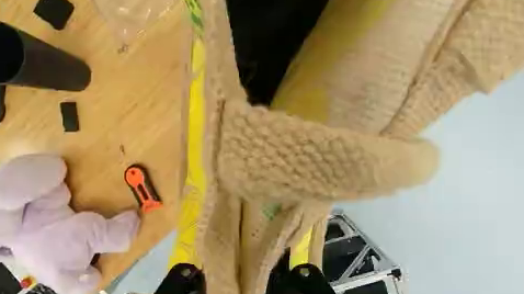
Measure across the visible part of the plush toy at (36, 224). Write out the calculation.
Real size ≈ 19.4 cm
Opposite edges: (21, 264), (62, 161)
Size in the image = √((62 − 21)² + (264 − 161)²) = 111 px
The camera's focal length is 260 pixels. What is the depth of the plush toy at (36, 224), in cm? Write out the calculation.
Distance = focal length × real size ÷ size in the image = 260 × 19.4 ÷ 111 = 45.4 cm
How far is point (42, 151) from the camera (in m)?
0.554
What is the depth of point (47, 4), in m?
0.504
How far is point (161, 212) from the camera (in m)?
0.560
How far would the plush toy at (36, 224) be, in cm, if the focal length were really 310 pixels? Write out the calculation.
Distance = focal length × real size ÷ size in the image = 310 × 19.4 ÷ 111 = 54.2 cm
